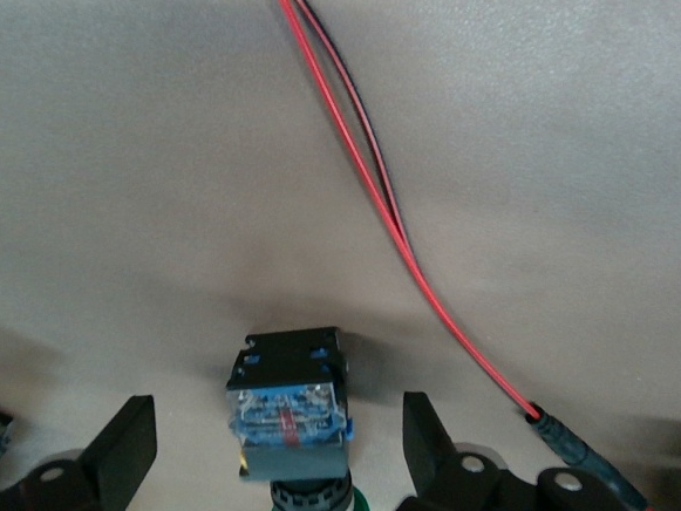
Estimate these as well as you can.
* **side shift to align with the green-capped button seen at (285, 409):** right: 0.3 cm
